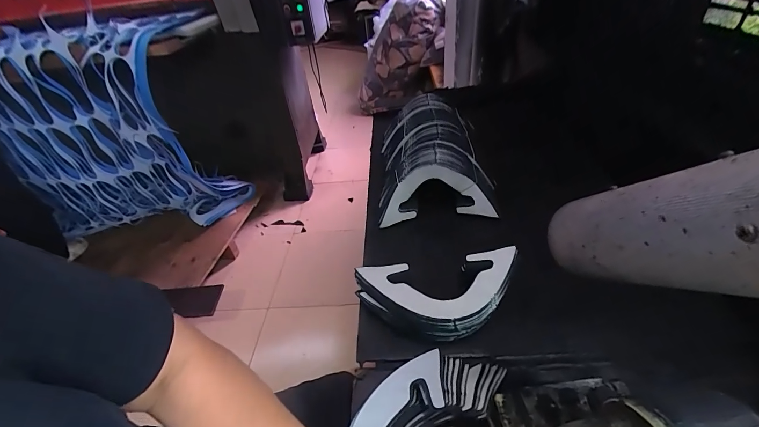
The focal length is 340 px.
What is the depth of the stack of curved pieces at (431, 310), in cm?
53.1
